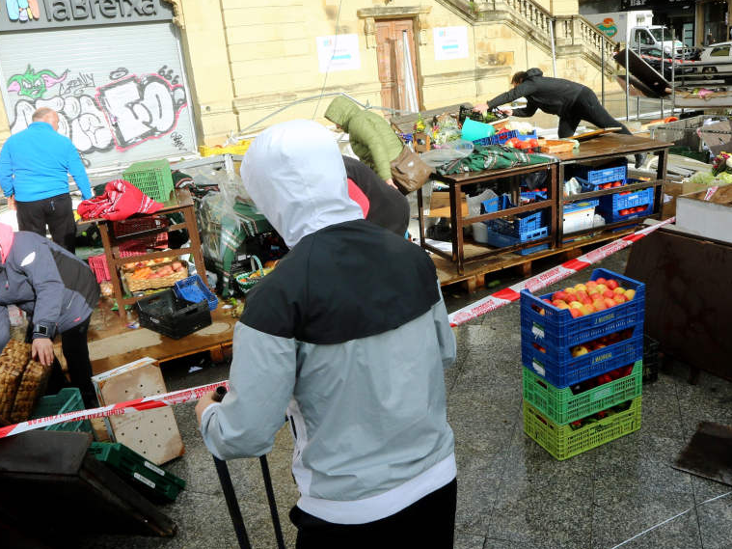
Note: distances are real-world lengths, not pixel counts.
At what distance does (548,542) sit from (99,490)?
2330 millimetres

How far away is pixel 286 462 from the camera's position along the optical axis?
4408mm

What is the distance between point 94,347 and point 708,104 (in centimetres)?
1363

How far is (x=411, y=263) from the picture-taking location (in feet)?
6.61

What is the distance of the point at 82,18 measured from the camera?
41.4ft

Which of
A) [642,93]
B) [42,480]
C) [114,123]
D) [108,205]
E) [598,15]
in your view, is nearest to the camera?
[42,480]

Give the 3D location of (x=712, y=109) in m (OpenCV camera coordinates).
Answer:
(9.11, -4.34, 16.38)

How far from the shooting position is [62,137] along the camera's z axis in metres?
7.03

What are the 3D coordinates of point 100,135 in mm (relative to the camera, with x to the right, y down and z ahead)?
(-5373, -2851, 13354)

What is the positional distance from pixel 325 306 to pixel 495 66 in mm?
16758

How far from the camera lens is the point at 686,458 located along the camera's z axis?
3.96m

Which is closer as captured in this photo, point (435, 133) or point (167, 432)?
point (167, 432)

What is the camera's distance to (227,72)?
13.9 m

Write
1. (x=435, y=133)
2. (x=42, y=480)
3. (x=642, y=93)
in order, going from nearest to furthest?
(x=42, y=480) → (x=435, y=133) → (x=642, y=93)

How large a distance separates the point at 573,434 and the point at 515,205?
3482 millimetres

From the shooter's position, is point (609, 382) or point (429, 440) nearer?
point (429, 440)

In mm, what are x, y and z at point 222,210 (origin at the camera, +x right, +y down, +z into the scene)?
(-1590, -722, 7286)

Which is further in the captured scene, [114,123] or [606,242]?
[114,123]

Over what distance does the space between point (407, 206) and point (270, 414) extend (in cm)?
396

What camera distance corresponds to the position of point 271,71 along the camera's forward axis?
1418 cm

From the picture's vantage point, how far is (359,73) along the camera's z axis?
15.2 metres

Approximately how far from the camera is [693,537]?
11.1 ft

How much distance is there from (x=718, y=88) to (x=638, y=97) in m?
5.27
